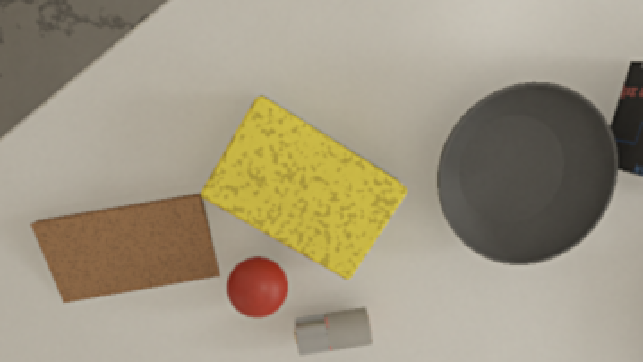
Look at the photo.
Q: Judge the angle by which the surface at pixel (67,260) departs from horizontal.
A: 11°.
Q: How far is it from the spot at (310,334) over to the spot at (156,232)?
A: 120 millimetres.
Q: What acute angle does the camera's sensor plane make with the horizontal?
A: 10°.
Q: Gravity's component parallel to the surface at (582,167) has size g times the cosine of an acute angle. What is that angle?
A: 45°.
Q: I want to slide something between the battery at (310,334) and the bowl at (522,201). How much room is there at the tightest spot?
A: 79 millimetres.
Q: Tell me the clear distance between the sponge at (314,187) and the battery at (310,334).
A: 29 millimetres.
